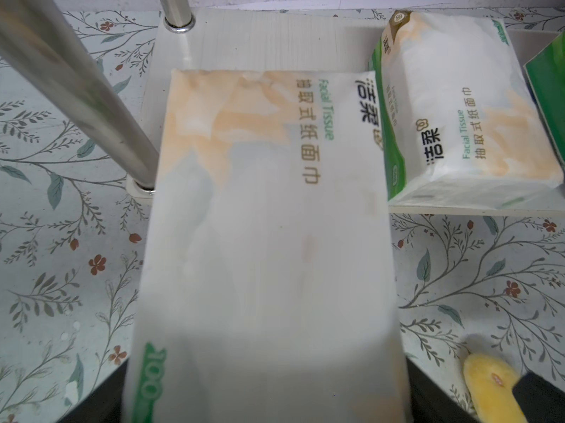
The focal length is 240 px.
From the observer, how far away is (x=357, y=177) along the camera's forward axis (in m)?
0.078

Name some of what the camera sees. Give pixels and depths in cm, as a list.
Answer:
- white tissue pack (266, 219): 7.1 cm
- shelf (262, 39): 22.6 cm

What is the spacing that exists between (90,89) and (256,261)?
0.347 ft

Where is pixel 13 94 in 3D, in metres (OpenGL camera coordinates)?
(-0.310, 0.127, -0.259)

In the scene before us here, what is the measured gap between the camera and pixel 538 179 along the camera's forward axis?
142 millimetres

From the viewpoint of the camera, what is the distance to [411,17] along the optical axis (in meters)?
0.182

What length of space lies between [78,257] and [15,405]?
113 mm

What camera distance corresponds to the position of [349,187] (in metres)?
0.077

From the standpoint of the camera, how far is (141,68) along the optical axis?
283 mm

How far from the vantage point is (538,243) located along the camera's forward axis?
0.260 meters

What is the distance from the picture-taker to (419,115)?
0.520 ft

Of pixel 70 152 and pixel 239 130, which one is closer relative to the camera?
pixel 239 130

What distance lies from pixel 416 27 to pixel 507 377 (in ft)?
0.885

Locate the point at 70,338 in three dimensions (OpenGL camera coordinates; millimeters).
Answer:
(-182, -102, -197)

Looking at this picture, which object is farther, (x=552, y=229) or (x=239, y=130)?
(x=552, y=229)

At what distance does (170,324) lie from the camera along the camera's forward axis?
0.197ft

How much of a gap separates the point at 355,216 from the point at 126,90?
12.52 inches

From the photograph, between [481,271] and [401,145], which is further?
[481,271]
